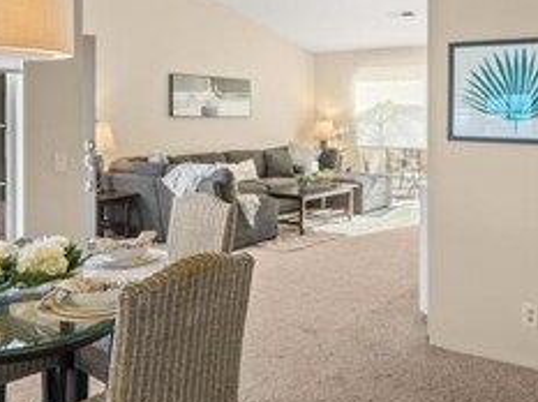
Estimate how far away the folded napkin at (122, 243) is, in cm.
262.7
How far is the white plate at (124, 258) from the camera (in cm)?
241.2
